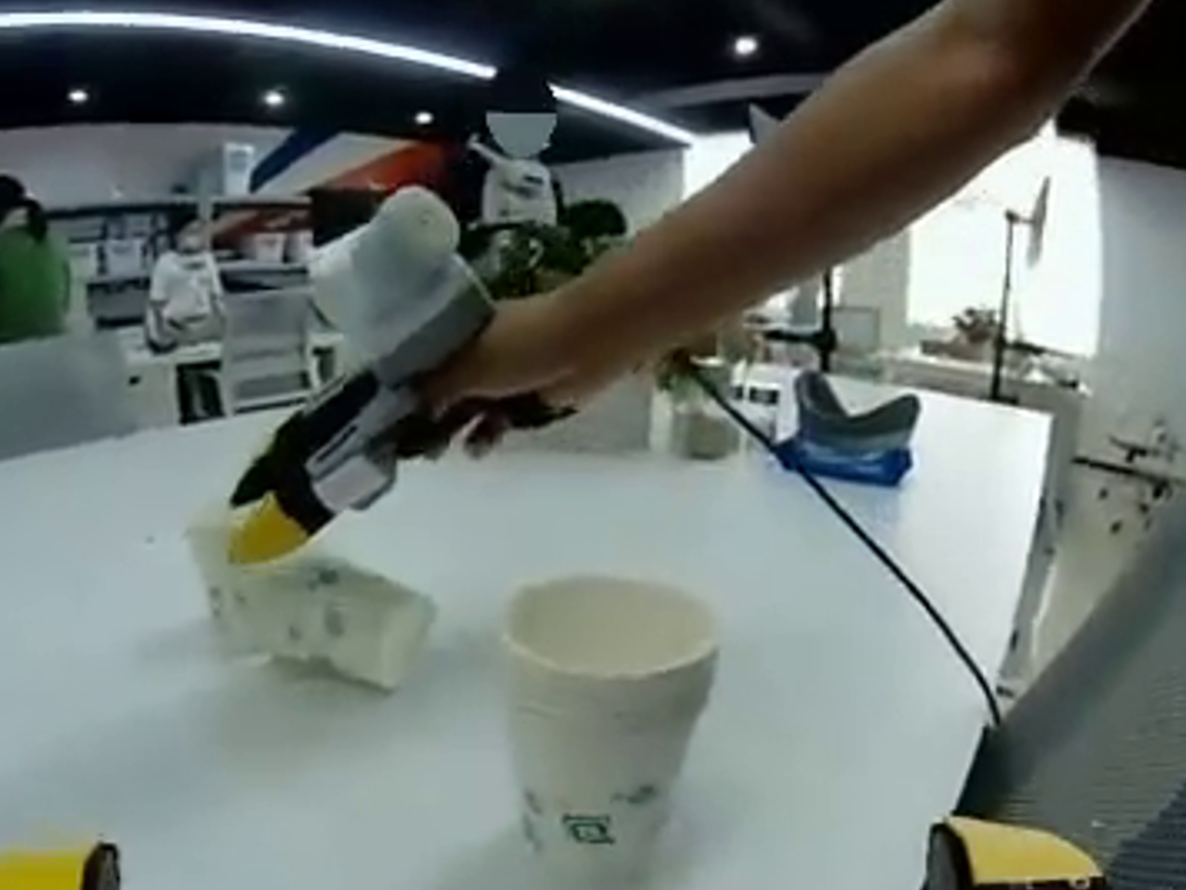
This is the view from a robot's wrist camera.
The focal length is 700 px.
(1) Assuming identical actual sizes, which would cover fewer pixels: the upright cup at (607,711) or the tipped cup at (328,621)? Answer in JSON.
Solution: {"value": "the tipped cup"}
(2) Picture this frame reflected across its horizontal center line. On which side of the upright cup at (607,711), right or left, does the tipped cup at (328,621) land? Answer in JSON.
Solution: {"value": "left"}
